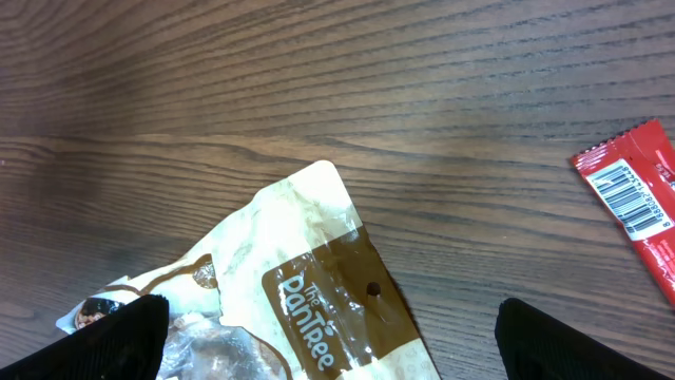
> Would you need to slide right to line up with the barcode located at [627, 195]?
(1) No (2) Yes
(2) Yes
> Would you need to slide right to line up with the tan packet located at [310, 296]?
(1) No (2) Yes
(1) No
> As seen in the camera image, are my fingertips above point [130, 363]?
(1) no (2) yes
(2) yes
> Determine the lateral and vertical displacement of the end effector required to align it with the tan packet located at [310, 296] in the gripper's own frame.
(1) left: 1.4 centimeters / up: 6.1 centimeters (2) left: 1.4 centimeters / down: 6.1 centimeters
(2) left: 1.4 centimeters / down: 6.1 centimeters
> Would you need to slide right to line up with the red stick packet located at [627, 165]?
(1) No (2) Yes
(2) Yes
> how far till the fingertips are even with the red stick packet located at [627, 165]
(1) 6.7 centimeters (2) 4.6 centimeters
(1) 6.7 centimeters
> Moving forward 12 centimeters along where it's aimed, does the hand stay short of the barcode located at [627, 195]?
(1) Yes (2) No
(2) No
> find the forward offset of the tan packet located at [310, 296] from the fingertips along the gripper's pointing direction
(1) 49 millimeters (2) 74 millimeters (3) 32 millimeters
(2) 74 millimeters
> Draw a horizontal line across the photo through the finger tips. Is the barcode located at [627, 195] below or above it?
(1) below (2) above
(2) above
